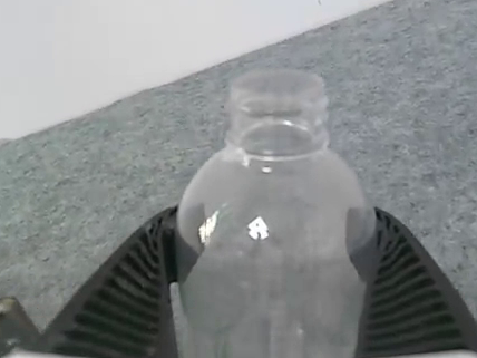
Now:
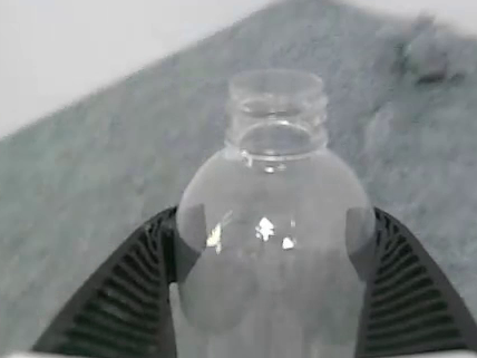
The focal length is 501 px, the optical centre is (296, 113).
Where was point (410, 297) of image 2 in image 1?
on the gripper
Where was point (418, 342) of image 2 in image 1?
on the gripper
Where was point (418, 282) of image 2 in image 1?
on the gripper
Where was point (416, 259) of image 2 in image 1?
on the gripper
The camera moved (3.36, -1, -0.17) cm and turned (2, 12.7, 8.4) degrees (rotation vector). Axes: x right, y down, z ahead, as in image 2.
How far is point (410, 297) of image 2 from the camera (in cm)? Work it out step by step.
In image 1: it moves with the camera, so can't triangulate
Depth ~ 9.5 cm
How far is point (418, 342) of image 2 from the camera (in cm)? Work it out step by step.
In image 1: it moves with the camera, so can't triangulate
Depth ~ 8.5 cm
